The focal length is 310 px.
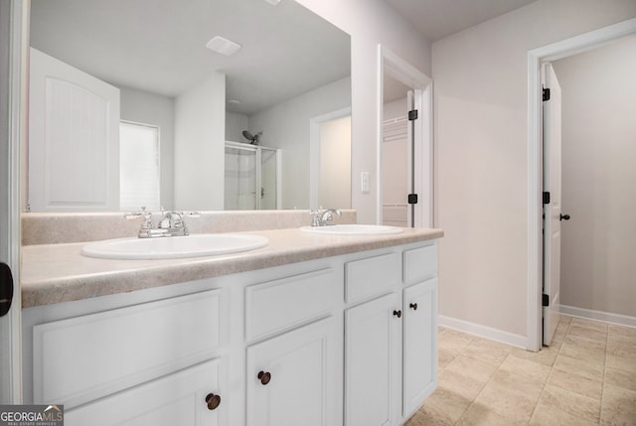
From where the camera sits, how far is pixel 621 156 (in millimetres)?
2547

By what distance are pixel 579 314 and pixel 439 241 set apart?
146 cm

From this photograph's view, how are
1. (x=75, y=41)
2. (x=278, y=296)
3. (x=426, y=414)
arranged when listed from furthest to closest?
1. (x=426, y=414)
2. (x=75, y=41)
3. (x=278, y=296)

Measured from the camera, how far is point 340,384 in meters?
1.01

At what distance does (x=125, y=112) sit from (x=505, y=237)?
2475 millimetres

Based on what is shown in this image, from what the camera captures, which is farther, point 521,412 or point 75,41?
point 521,412

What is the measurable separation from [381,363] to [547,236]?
5.82 feet

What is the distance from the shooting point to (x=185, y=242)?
1.08 m

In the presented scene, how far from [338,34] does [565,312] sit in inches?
123

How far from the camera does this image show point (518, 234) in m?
2.24

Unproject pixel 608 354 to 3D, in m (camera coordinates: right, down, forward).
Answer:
(1.97, 0.96, 2.07)

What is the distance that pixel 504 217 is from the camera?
2.30m

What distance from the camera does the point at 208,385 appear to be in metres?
0.67

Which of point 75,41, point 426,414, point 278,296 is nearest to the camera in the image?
point 278,296

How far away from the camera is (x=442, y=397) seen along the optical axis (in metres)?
1.63

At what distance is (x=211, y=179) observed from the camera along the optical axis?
131 centimetres

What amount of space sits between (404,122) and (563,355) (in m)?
2.66

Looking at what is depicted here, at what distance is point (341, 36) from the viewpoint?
1.80m

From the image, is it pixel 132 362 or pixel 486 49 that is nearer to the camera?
pixel 132 362

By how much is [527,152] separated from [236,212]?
2.06 m

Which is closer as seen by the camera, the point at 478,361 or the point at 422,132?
the point at 478,361

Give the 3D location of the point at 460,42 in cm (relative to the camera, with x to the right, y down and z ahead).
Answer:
(117, -140, 251)

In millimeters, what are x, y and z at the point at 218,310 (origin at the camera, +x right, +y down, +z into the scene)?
(-226, 220, 692)
